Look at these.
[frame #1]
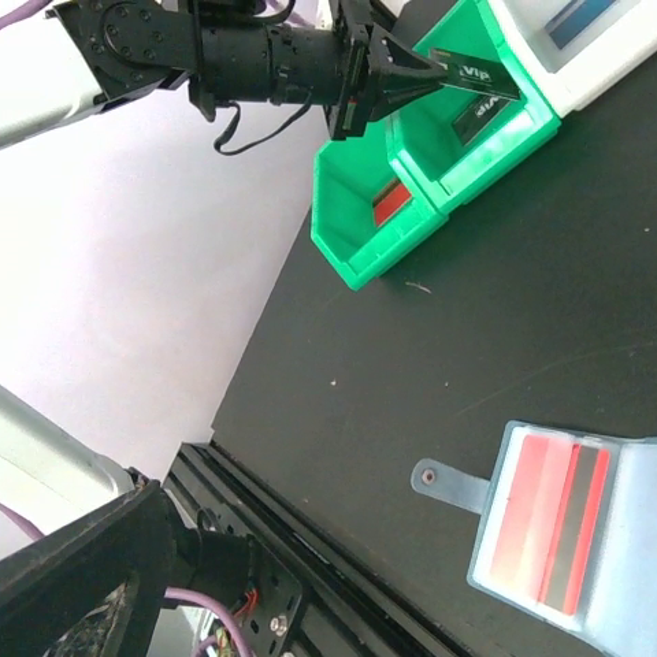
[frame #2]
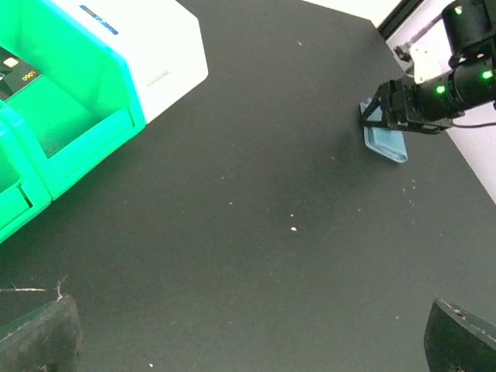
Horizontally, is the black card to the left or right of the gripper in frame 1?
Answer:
right
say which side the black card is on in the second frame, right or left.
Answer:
left
